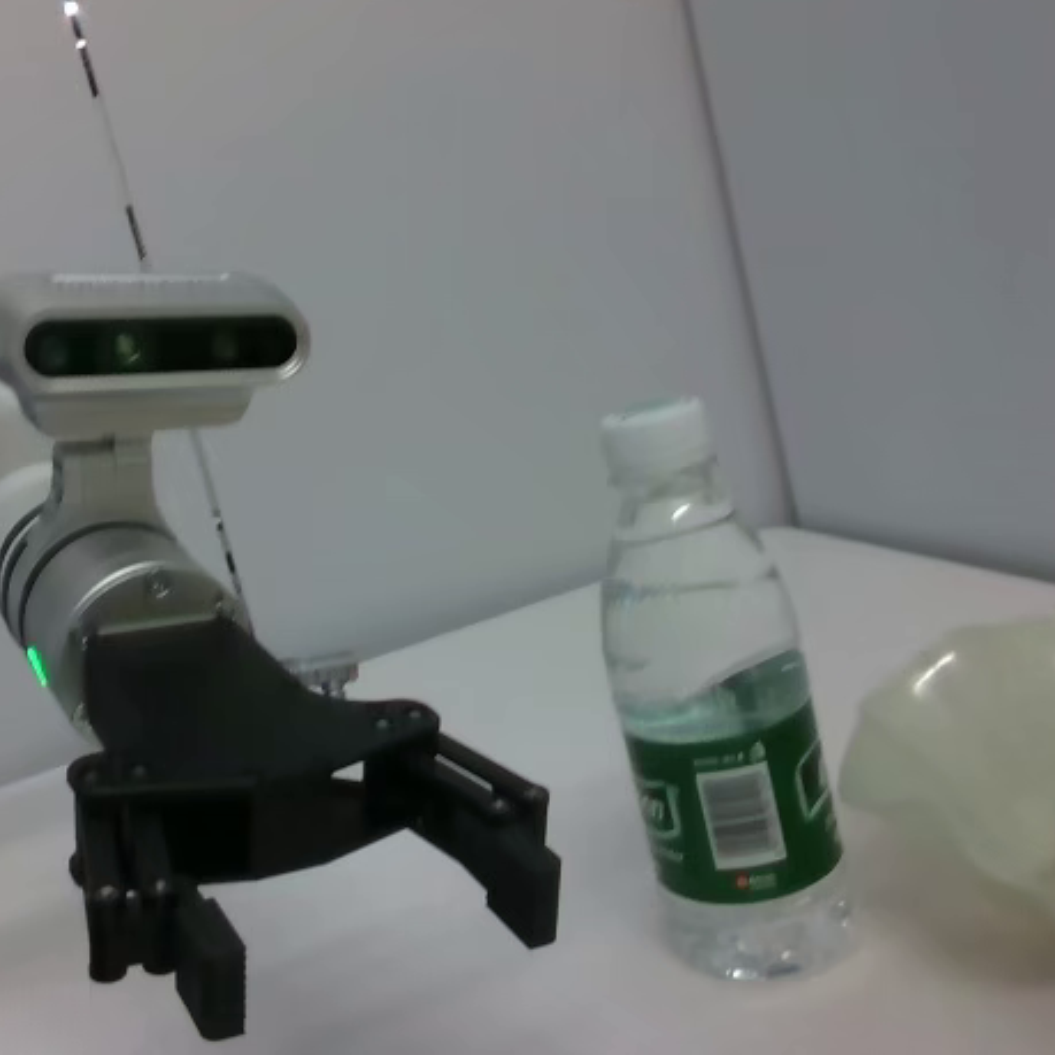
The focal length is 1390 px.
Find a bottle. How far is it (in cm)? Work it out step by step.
Position in the image: (720, 736)
Opposite edges: (648, 409), (775, 976)
Size in the image = sqrt((775 - 648)^2 + (976 - 409)^2) = 581 px
Real size: about 17.8 cm
Depth = focal length * real size / size in the image = 1390 * 17.8 / 581 = 42.6 cm
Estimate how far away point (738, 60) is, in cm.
84.2
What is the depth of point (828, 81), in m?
0.770
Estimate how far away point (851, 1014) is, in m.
0.405
